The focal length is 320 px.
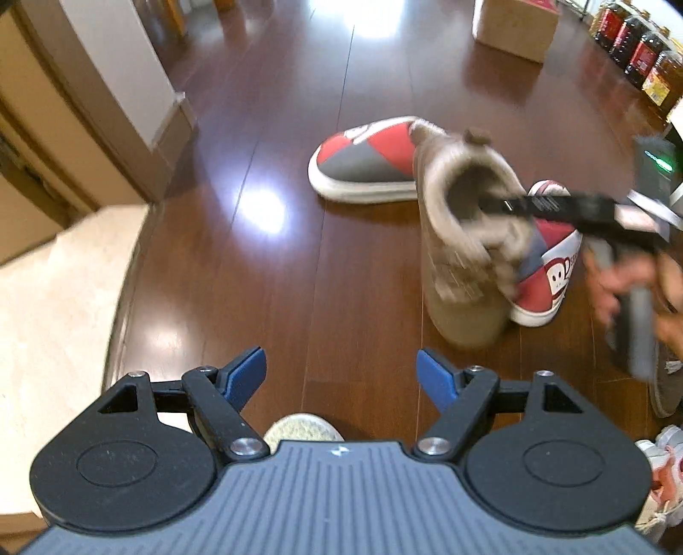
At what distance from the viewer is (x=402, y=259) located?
1.441 feet

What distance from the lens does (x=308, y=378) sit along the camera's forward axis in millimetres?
388

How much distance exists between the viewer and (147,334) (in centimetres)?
41.4

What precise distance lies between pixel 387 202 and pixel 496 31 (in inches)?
27.22

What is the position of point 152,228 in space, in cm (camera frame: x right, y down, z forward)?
(-33.3, -9.1, 47.7)

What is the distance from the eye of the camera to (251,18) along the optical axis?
2.543 feet

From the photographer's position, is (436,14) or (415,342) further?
(436,14)

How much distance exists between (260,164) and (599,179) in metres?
0.682

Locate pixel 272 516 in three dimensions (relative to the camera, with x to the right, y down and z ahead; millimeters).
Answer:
(-12, 39, 42)

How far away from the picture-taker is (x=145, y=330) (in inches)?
16.39

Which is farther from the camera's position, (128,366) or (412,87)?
(412,87)

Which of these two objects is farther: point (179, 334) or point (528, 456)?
point (179, 334)

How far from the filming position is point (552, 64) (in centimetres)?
65.3

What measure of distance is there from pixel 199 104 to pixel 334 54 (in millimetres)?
341

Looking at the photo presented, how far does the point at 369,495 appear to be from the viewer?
0.048 m

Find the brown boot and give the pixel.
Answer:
(461, 256)

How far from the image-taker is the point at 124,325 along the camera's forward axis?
1.371 feet

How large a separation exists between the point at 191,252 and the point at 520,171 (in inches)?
22.73
